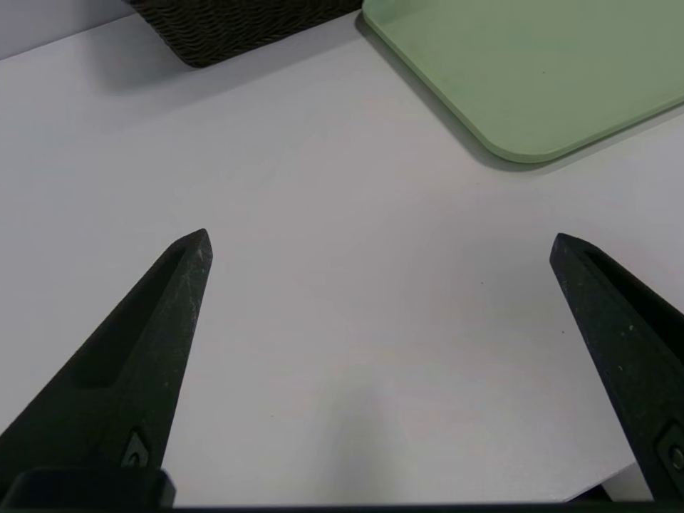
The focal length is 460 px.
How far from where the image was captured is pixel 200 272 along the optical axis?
0.116 metres

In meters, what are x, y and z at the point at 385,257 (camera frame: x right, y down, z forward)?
(0.028, 0.001, 0.287)

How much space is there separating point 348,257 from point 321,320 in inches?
1.82

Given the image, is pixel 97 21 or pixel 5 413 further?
pixel 97 21

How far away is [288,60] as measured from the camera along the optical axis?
0.427 metres

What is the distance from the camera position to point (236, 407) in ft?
0.809

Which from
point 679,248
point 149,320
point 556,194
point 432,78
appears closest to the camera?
point 149,320

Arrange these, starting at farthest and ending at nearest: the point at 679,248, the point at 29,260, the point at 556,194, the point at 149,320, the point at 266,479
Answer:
the point at 29,260 > the point at 556,194 > the point at 679,248 > the point at 266,479 > the point at 149,320

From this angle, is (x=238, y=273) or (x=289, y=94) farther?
(x=289, y=94)

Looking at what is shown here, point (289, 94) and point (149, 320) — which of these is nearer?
point (149, 320)

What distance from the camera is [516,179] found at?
0.306 meters

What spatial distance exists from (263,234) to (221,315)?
0.063 metres

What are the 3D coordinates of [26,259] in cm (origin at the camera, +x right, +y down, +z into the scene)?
(-22.9, 0.2, 33.4)

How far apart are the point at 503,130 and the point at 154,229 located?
26.1cm

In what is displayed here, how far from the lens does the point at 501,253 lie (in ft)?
0.902

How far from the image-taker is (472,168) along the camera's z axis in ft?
1.042

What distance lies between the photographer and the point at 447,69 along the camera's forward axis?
1.247 ft

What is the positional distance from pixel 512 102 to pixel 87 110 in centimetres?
37.8

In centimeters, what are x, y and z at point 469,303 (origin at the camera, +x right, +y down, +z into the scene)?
(7.3, 2.7, 26.0)

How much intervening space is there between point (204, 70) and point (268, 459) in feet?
1.186

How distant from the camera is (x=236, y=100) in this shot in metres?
0.403

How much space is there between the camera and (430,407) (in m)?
0.231

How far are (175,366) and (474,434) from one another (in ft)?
0.559
